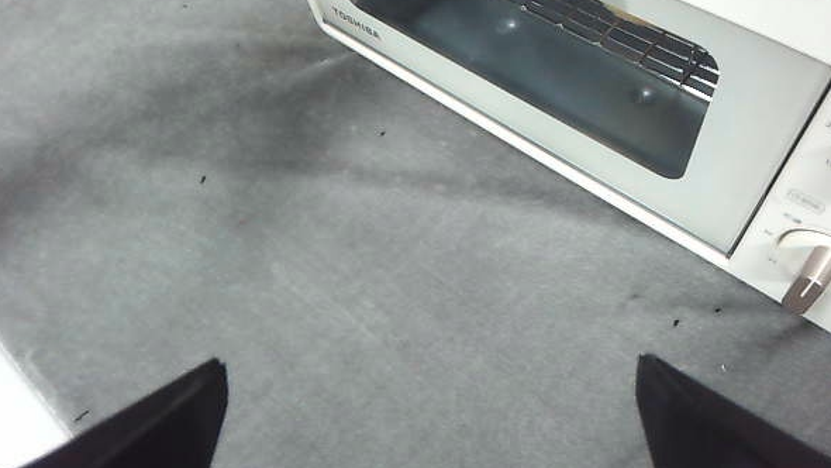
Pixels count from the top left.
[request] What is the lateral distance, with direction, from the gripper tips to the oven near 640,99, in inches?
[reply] From here, 5.0 in to the right.
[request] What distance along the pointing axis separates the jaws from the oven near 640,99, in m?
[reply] Looks like 0.284 m.
